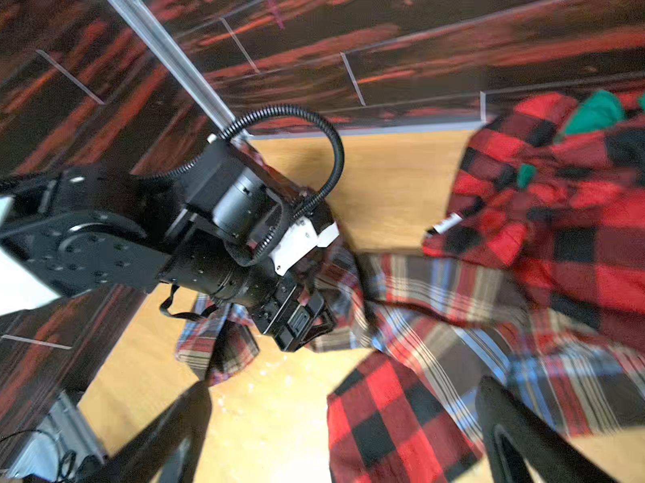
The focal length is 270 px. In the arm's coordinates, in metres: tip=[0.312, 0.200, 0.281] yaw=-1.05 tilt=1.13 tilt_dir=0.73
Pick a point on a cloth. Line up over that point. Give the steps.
Cloth: pixel (605, 240)
Where the gripper would land: (434, 424)
Gap right in the picture ≈ 0.199 m
Gap up in the picture ≈ 0.136 m
Picture right, in the arm's axes = (cos(yaw), sin(yaw)) = (cos(-1.05), sin(-1.05)) = (0.498, -0.867)
Picture up, in the arm's axes = (-sin(yaw), cos(yaw)) = (0.867, 0.498)
Move = gap right · picture right + gap up · picture up = 0.199 · (0.498, -0.867) + 0.136 · (0.867, 0.498) = (0.217, -0.105) m
Goal = tip + move = (0.312, 0.200) + (0.217, -0.105) = (0.529, 0.095) m
Distance to move = √(0.217² + (-0.105)²) = 0.241 m
Lined up before moving (within 0.02 m)? 0.241 ≥ 0.02, so no
